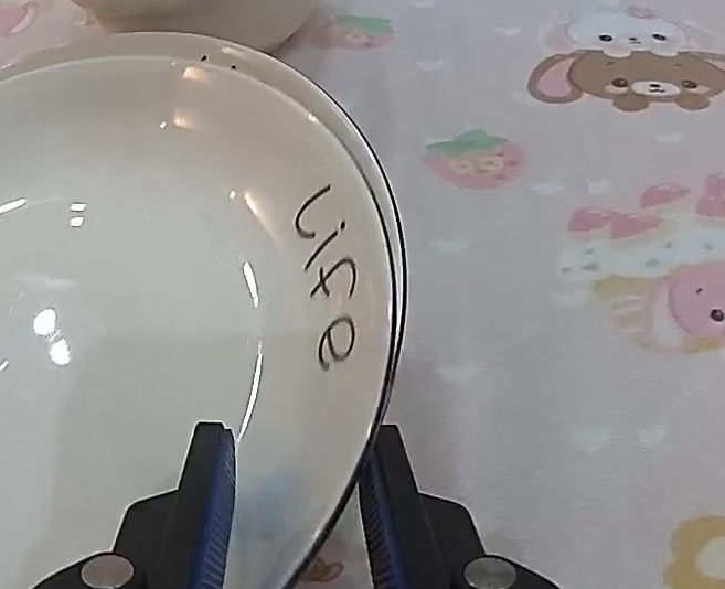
Operator: Nearer to camera: the point at (296,464), or the point at (178,531)?
Robot: The point at (178,531)
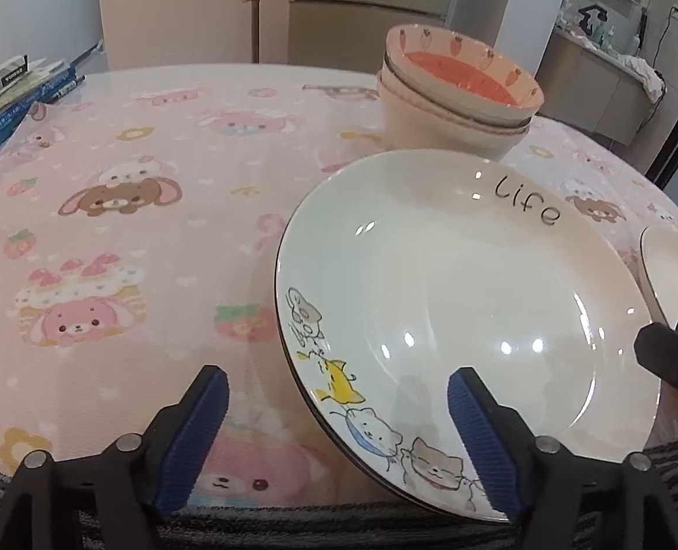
Operator: Nearer to camera: the point at (128,169), or the point at (87,38)?
Robot: The point at (128,169)
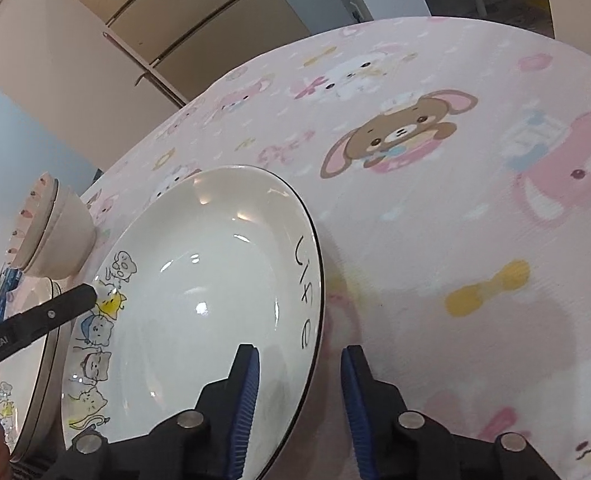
Operator: Nearer to camera: the point at (400,221), or the point at (430,298)?
Robot: The point at (430,298)
